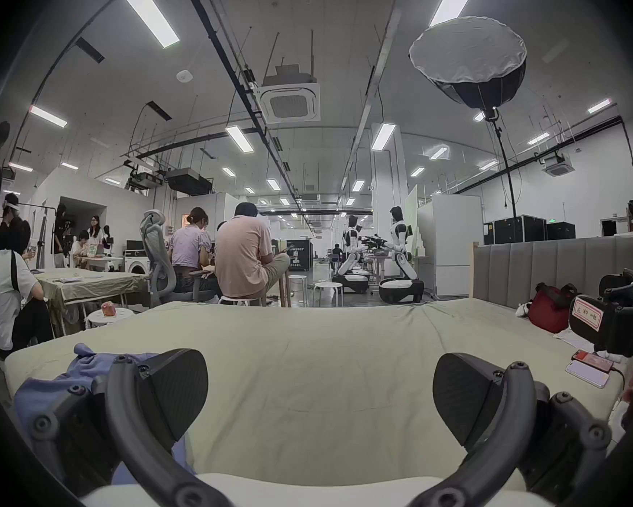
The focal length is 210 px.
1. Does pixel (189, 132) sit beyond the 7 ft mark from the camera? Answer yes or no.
Yes.
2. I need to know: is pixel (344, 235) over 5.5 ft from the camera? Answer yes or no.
Yes.
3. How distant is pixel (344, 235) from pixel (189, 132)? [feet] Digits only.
18.8
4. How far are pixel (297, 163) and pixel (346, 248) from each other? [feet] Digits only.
16.2
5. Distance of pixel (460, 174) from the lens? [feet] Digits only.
21.0
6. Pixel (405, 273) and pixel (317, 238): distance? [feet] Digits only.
16.4
